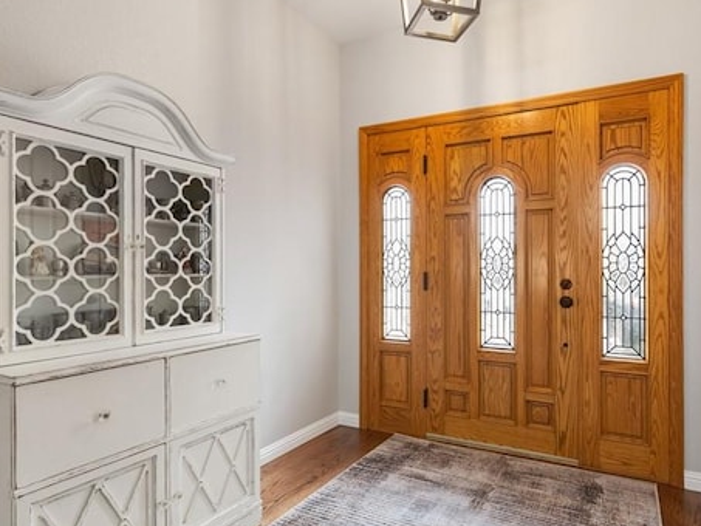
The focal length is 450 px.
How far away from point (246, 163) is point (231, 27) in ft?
2.64

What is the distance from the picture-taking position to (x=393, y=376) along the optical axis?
3392 millimetres

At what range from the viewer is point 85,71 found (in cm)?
212

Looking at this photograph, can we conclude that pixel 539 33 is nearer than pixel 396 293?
Yes

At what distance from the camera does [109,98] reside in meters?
1.86

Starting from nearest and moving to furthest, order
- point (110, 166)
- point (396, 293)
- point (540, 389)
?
point (110, 166) < point (540, 389) < point (396, 293)

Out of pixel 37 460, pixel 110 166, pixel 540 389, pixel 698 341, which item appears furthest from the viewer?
pixel 540 389

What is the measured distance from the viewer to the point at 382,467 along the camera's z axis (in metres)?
2.75

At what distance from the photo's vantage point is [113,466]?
1674 mm

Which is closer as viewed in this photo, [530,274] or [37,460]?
[37,460]

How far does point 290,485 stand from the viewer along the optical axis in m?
2.62

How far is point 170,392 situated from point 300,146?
6.51ft

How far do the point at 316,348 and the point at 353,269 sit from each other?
670 millimetres

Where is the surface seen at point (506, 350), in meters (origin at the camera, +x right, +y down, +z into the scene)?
(1.05, 0.59, 2.92)

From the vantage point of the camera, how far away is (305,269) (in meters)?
3.33

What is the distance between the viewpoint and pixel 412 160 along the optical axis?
10.8 ft

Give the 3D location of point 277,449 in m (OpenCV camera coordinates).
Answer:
(-0.47, 1.23, 3.03)

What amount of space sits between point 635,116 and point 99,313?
2.91 m

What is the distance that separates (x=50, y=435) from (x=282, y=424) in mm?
1744

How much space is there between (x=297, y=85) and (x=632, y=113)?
7.18 ft

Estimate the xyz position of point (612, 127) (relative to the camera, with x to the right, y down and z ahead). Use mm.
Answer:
(1578, -816, 2573)

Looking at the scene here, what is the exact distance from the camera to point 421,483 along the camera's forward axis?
2.53m

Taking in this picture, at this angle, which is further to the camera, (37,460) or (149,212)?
(149,212)
